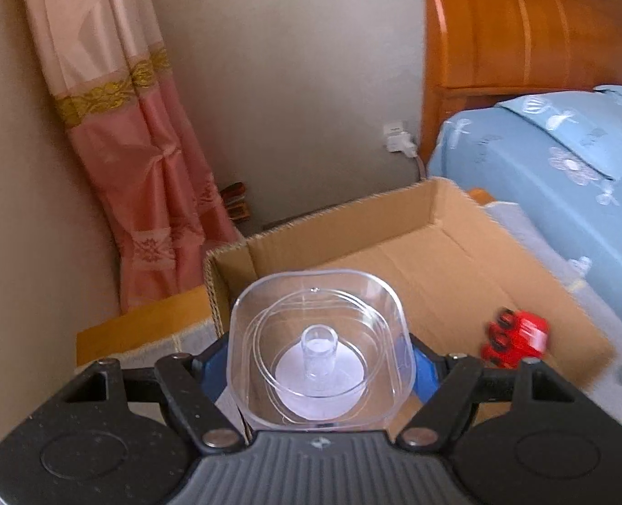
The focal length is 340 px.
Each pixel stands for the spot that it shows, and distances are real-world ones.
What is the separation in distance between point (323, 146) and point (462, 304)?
0.841 meters

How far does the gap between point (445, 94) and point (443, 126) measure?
97 mm

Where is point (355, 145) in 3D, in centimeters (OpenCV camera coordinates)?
(14.4, -34.9, 106.1)

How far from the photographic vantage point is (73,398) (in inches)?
2.65

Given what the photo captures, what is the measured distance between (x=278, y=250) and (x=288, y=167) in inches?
30.45

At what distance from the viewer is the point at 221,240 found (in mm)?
780

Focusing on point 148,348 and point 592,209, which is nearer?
point 148,348

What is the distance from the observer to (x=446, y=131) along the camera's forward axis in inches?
33.68

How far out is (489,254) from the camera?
290mm

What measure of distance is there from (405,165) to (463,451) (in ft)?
3.972

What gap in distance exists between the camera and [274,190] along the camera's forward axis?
1.064 metres

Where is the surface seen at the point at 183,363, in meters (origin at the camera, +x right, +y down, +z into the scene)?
(-0.041, 0.035, 0.099)

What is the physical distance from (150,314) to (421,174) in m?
0.928

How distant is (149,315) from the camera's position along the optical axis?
1.064 ft

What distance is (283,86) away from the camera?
0.854 m

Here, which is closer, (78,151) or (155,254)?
(78,151)

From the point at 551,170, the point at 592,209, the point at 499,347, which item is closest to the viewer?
the point at 499,347

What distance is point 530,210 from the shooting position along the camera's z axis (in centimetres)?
63.8

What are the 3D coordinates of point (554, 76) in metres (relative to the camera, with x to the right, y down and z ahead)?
(0.864, -0.637, 0.851)

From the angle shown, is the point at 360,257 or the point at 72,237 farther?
the point at 72,237

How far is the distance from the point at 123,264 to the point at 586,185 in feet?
3.408

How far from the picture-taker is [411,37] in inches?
33.44

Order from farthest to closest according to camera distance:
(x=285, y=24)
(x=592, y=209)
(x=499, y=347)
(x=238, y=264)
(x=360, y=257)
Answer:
1. (x=285, y=24)
2. (x=592, y=209)
3. (x=360, y=257)
4. (x=238, y=264)
5. (x=499, y=347)
